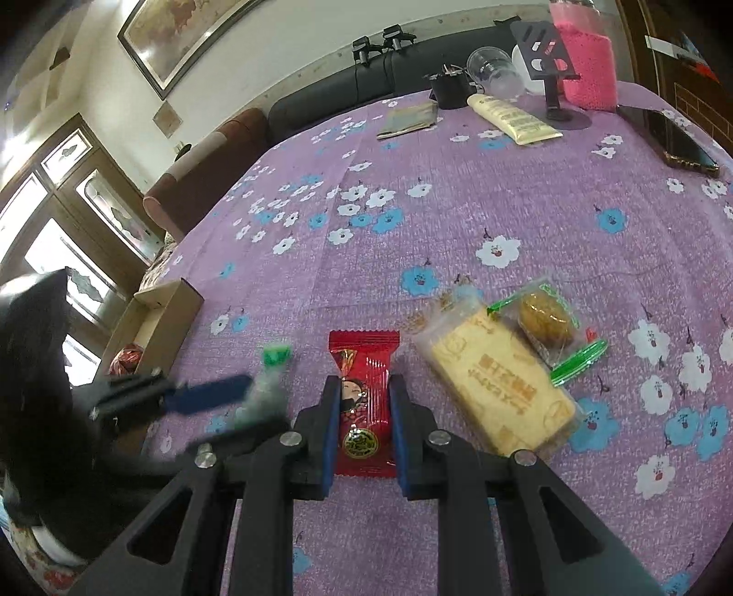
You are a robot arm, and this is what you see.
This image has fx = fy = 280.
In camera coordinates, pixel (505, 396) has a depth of 94 millimetres.
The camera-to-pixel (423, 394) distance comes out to 123 millimetres.
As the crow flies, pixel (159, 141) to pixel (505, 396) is 3081 millimetres.
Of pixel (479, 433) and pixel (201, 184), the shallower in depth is pixel (479, 433).
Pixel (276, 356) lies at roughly 172 millimetres from the camera.
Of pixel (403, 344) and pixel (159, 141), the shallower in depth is pixel (403, 344).
